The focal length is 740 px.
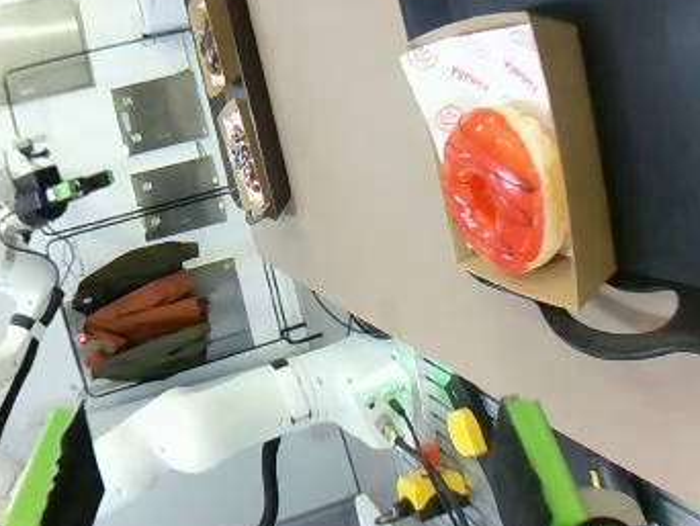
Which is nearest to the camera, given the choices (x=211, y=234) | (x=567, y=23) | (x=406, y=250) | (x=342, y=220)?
(x=567, y=23)

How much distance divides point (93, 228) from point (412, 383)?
361.7cm

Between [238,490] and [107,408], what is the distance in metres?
1.042

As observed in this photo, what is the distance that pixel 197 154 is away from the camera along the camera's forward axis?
14.635 feet

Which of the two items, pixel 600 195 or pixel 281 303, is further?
pixel 281 303

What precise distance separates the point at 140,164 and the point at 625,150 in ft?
14.076

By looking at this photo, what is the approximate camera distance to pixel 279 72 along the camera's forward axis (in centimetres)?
83.2

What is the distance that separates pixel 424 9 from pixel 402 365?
735mm

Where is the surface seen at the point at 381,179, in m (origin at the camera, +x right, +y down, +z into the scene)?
(0.028, -0.073, 0.647)

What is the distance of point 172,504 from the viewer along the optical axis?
462.3cm

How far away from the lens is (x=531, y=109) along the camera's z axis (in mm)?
366

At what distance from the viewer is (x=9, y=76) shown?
4032 millimetres

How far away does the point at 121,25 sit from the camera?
4217 millimetres

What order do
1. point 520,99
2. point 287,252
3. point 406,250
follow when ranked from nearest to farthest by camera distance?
1. point 520,99
2. point 406,250
3. point 287,252

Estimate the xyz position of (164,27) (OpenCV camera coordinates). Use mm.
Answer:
(-1115, -1430, 4260)

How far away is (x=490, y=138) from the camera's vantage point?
38.6cm

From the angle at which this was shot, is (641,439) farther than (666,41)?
Yes

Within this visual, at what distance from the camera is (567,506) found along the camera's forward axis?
0.344 feet

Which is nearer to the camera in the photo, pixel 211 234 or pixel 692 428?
pixel 692 428

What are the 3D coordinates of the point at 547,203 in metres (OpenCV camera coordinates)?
(0.098, -0.028, 0.359)

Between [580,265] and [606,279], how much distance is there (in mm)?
24

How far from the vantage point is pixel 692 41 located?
0.273m

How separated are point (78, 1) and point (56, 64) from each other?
42.0 cm
